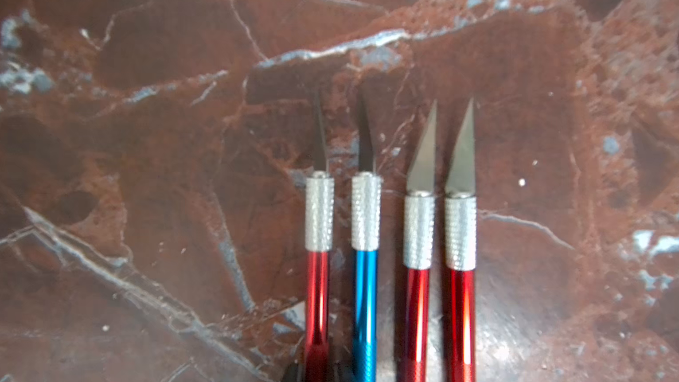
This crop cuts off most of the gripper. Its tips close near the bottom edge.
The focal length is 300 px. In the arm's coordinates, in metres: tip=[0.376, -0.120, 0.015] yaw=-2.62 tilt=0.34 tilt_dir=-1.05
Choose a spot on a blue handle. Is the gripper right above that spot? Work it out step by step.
Blue handle: at (365, 303)
Where the gripper would land: (317, 378)
Error right in the image: about 0.015 m
Error up in the image: about 0.024 m
Image right, in the arm's axes = (cos(yaw), sin(yaw)) = (cos(-2.62), sin(-2.62)) = (-0.867, -0.498)
Image up, in the arm's axes = (-sin(yaw), cos(yaw)) = (0.498, -0.867)
Move = error right * image right + error up * image up = 0.015 * (-0.867, -0.498) + 0.024 * (0.498, -0.867) = (-0.001, -0.028) m
Target = tip + move = (0.376, -0.120) + (-0.001, -0.028) = (0.375, -0.148) m
Distance to move = sqrt((-0.001)^2 + (-0.028)^2) = 0.028 m
Lined up (within 0.02 m)? 0.028 >= 0.02, so no
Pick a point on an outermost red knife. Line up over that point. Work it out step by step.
Outermost red knife: at (318, 295)
Where the gripper would land: (317, 378)
Error right in the image: about 0.000 m
Error up in the image: about 0.026 m
Image right, in the arm's axes = (cos(yaw), sin(yaw)) = (cos(-2.62), sin(-2.62)) = (-0.867, -0.498)
Image up, in the arm's axes = (-sin(yaw), cos(yaw)) = (0.498, -0.867)
Move = error right * image right + error up * image up = 0.000 * (-0.867, -0.498) + 0.026 * (0.498, -0.867) = (0.013, -0.023) m
Target = tip + move = (0.376, -0.120) + (0.013, -0.023) = (0.389, -0.143) m
Distance to move = sqrt(0.013^2 + (-0.023)^2) = 0.026 m
Lined up already (within 0.02 m)? 0.026 >= 0.02, so no
